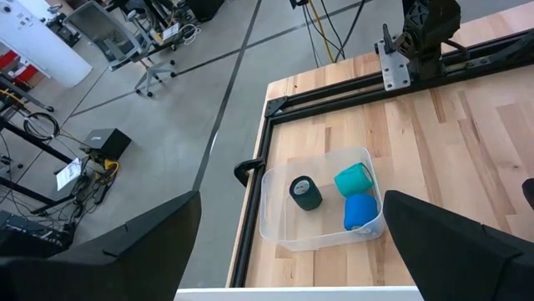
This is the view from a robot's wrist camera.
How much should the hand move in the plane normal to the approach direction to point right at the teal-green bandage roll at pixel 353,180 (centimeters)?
Right by 13.1 centimeters; down by 14.3 centimeters.
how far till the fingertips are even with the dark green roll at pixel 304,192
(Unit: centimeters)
Approximately 32.0 centimeters.
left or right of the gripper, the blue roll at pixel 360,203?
Right.
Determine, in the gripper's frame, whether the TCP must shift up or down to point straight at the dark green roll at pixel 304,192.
Down.
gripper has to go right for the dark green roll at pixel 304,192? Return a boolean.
True
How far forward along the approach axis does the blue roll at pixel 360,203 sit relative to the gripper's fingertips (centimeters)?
Approximately 28.1 centimeters.
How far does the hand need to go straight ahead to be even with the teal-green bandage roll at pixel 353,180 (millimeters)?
Approximately 316 millimeters.
